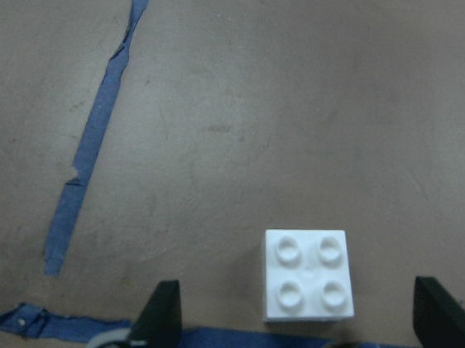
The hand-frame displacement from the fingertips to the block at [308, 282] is 0.1 in to the right, 0.4 in up and 0.7 in back.
